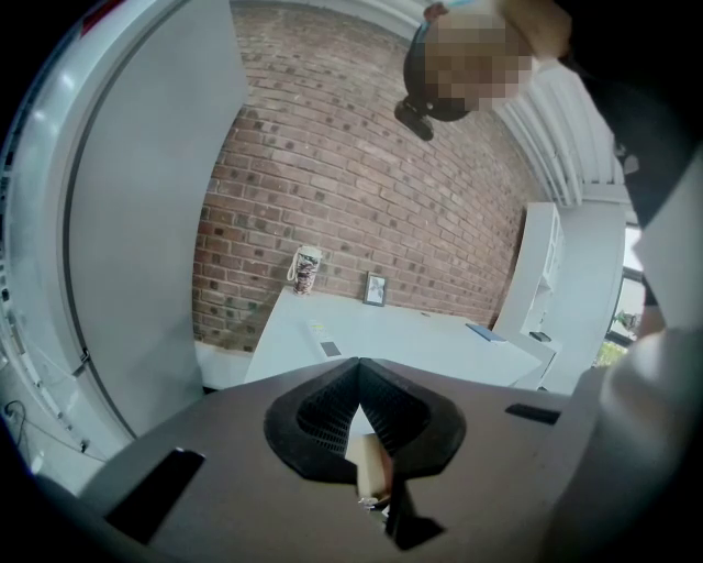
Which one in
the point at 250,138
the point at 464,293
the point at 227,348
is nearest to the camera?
the point at 250,138

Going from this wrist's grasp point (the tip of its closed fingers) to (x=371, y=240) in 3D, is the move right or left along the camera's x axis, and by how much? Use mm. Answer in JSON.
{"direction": "right", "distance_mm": 73}

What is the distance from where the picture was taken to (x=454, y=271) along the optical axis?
934mm

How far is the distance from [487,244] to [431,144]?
2.533 feet

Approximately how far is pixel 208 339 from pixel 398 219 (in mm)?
1078

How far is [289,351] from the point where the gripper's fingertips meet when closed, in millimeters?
248

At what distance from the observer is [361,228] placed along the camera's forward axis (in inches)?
27.80

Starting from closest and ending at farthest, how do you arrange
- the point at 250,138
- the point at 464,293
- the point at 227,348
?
the point at 250,138, the point at 227,348, the point at 464,293

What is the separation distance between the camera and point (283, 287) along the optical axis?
64.3 centimetres

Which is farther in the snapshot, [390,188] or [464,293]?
[464,293]

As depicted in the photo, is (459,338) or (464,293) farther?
(464,293)

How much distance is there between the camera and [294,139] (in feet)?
1.731

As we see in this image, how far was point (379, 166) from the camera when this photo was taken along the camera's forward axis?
653 millimetres

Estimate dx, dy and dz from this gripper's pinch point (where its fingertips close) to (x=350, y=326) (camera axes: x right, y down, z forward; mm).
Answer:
(-17, 90, 383)

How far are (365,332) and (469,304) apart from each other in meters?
1.007

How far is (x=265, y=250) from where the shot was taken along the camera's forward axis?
61.3cm

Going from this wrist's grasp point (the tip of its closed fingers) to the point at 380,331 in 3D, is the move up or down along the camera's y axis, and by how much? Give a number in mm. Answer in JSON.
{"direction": "down", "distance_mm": 114}

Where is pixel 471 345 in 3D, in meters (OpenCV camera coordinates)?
(0.479, 0.273, 0.566)

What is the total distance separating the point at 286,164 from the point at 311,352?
0.668 meters

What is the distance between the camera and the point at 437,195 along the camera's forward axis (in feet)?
2.535

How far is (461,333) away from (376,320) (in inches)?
17.83

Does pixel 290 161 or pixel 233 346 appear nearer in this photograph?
pixel 290 161

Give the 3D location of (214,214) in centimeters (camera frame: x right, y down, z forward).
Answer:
(-54.7, -25.2, 51.5)

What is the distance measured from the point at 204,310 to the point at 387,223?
0.919 m

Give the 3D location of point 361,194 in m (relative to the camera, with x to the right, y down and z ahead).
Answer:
(0.034, -0.365, 0.667)

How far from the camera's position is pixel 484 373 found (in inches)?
14.88

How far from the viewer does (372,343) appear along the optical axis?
1.401ft
